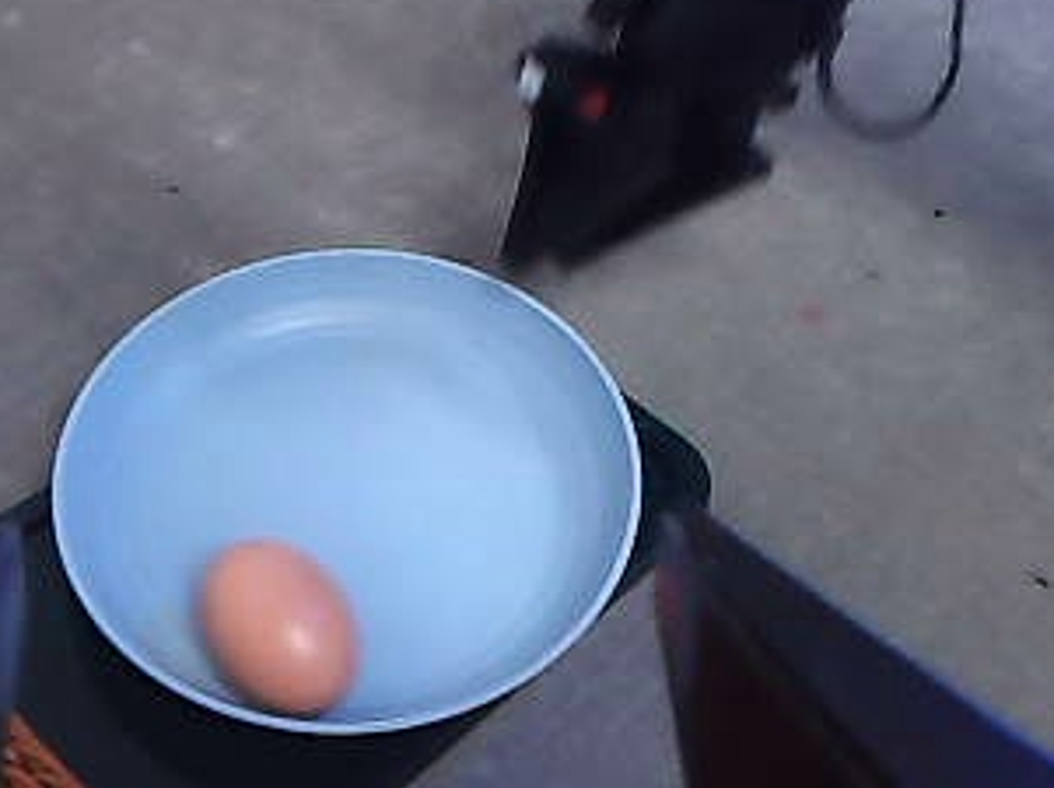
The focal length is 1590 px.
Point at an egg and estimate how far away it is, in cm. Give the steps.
Position in the image: (274, 611)
Opposite edges: (231, 546), (327, 705)
Size in pixels = sqrt((327 - 231)**2 + (705 - 546)**2) = 186 px
Physical size ~ 5.9 cm
Distance from the camera = focal length * physical size / size in pixels = 1590 * 5.9 / 186 = 50.4 cm
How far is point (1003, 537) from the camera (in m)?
0.571
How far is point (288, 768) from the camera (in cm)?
49.6
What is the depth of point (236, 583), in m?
0.515
